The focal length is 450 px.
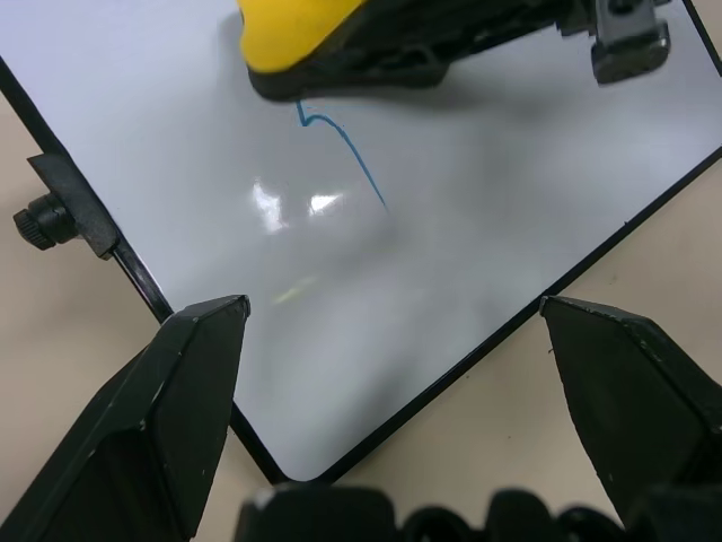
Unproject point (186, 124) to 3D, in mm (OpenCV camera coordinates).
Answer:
(-55, -47, 140)

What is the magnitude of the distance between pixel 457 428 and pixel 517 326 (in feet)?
0.147

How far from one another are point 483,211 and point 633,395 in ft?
0.351

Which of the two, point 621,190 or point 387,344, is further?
point 621,190

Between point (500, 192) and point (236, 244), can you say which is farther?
point (500, 192)

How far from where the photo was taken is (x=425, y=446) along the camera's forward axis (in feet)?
0.510

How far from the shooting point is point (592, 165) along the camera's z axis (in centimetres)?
18.7

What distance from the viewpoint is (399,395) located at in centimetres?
15.4

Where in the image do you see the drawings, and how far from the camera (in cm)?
(344,134), 15.6 cm

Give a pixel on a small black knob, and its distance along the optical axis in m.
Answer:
(40, 216), 0.121 m

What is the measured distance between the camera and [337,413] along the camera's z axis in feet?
0.482

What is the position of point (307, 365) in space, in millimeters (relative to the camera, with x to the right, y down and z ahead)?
(-17, 30, 145)

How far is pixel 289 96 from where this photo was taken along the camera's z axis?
14.9cm

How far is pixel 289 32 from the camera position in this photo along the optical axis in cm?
13.0

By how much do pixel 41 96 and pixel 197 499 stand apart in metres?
0.124

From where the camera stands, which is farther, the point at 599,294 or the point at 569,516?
the point at 599,294

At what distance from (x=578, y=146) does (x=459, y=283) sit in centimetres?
8.2

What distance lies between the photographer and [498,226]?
0.562 feet

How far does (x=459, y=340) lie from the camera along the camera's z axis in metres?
0.162
